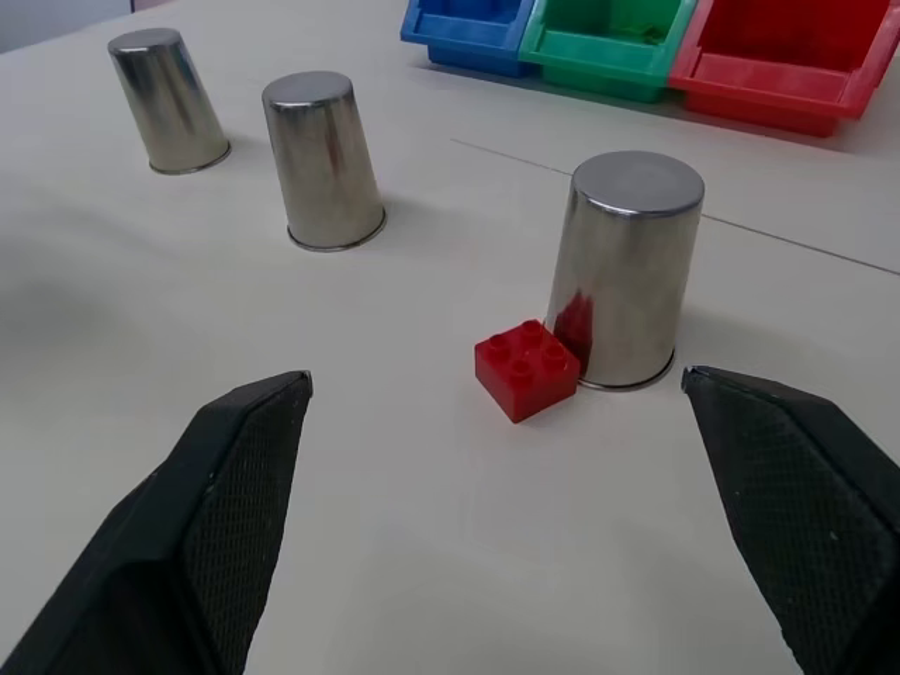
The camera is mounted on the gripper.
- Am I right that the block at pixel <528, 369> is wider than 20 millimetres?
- yes
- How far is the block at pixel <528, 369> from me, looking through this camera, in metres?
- The block at pixel <528, 369> sits about 0.214 metres away.
